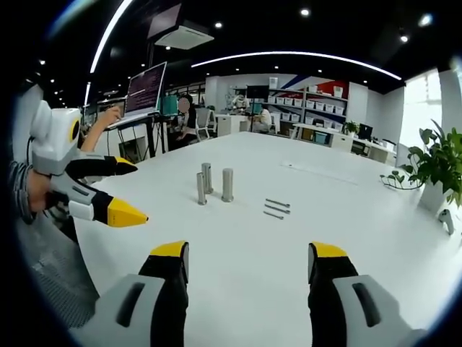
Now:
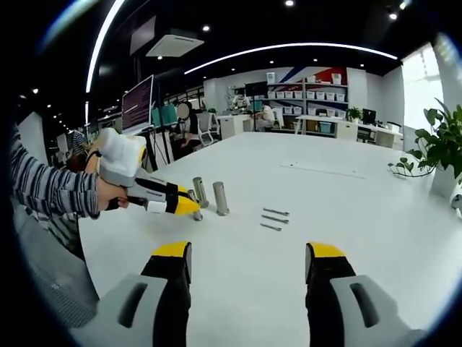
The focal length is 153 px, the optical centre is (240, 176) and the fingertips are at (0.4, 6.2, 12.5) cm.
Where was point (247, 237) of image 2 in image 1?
[252, 222]
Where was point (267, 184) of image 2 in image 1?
[269, 179]
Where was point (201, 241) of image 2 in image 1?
[204, 225]
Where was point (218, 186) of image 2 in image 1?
[227, 172]
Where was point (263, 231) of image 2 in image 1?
[265, 219]
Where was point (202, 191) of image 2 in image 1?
[209, 177]
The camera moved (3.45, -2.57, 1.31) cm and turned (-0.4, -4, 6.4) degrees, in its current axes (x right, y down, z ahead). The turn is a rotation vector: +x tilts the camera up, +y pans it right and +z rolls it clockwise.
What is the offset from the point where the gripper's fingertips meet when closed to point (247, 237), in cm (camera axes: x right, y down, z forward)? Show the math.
Match in image 1: (252, 222)
Lens distortion: small
With the camera's turn undone = (252, 222) rotated by (0.4, 4, -6.4) degrees = (268, 219)
Parallax in x = 268 - 247 = 21 px
Pixels from centre = 268 - 240 = 28 px
Depth = (focal length * move right - pixels from centre * move ahead) / parallax = (153 * 3.45 - 28 * 1.31) / 21 = (527.85 - 36.68) / 21 = 491.17 / 21 = 23.4 cm
Right of the camera ≈ 1.3 cm
Down from the camera ≈ 9.8 cm
Offset = (right, down, depth) - fingertips = (1.3, 9.8, 23.4) - (0.4, 6.2, 12.5) = (0.9, 3.6, 10.9) cm
Would closing now pinch that exact spot? no
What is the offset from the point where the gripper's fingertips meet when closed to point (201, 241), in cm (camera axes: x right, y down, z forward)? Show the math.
Match in image 1: (204, 225)
Lens distortion: too large to triangulate
Estimated depth ≈ 22.7 cm
Right of the camera ≈ -6.2 cm
Down from the camera ≈ 10.6 cm
Offset = (right, down, depth) - fingertips = (-6.2, 10.6, 22.7) - (0.4, 6.2, 12.5) = (-6.6, 4.4, 10.2) cm
Would closing now pinch that exact spot? no
